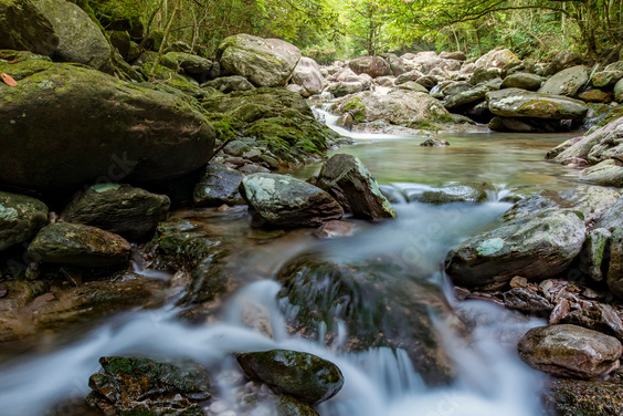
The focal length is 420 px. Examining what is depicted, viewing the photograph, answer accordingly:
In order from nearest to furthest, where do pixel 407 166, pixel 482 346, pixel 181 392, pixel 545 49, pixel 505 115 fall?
pixel 181 392 < pixel 482 346 < pixel 407 166 < pixel 505 115 < pixel 545 49

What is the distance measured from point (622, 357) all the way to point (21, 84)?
5.13m

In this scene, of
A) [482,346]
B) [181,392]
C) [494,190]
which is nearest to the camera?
[181,392]

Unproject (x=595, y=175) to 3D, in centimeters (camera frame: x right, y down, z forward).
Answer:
(387, -39, 580)

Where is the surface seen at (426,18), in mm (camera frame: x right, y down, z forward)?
(3739, -5946, 14471)

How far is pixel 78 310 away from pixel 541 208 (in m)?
4.85

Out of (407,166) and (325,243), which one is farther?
(407,166)

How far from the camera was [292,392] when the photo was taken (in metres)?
2.67

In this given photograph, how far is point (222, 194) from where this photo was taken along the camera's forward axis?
19.3 ft

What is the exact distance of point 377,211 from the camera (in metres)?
5.30

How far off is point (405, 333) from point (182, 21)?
1548cm

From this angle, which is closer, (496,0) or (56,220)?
(56,220)

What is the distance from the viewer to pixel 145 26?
10964 millimetres

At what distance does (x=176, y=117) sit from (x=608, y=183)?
5.45 metres

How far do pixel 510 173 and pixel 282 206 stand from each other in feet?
13.8

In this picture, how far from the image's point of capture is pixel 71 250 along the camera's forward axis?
3.83 meters

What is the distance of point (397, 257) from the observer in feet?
14.0

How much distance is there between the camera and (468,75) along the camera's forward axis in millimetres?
21187

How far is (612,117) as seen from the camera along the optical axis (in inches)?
419

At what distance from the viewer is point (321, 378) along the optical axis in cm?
269

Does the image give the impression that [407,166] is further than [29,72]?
Yes

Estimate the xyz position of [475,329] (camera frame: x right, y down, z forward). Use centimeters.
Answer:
(132, 99, 327)

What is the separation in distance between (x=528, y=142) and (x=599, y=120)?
2379mm
